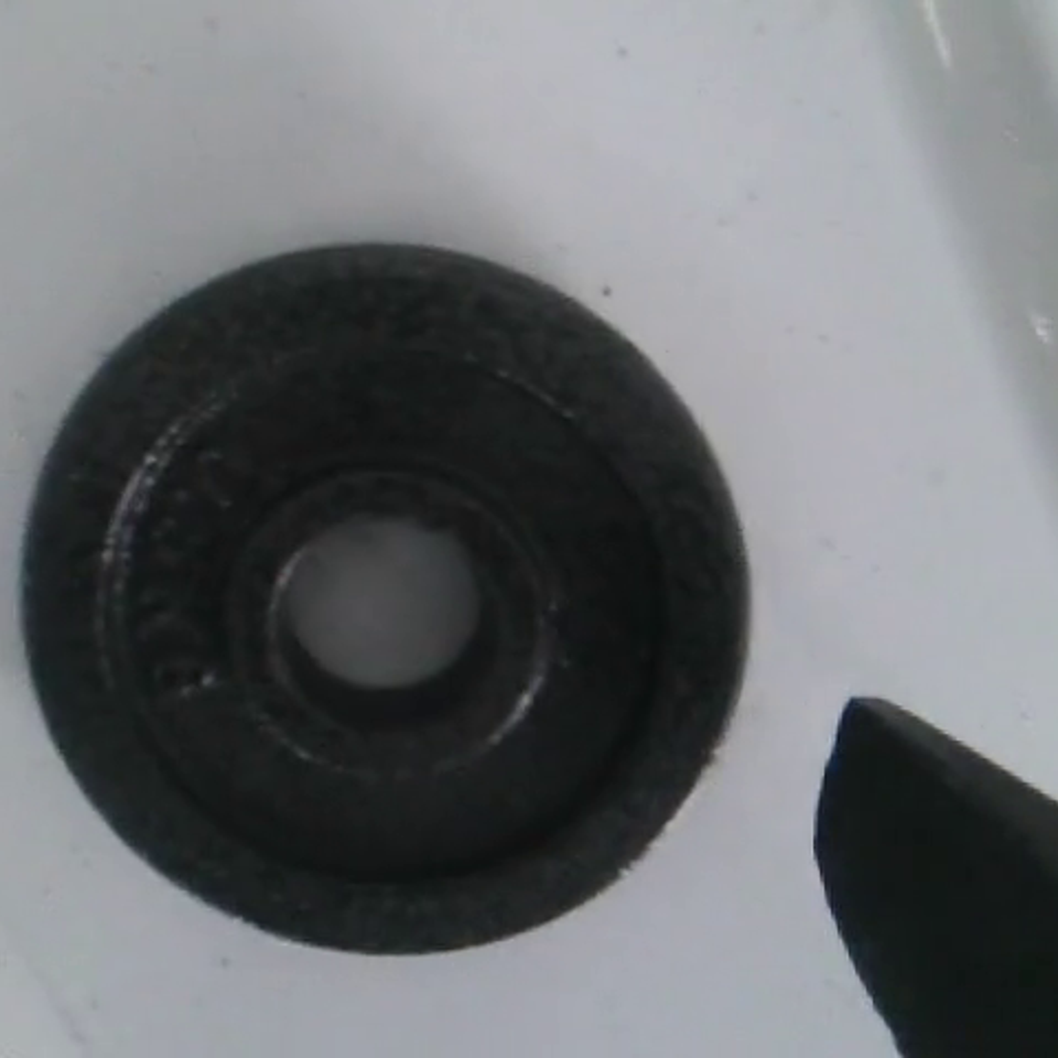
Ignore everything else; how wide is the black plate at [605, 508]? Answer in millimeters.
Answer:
91 mm
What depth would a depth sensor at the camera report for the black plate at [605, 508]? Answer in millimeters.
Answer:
136 mm
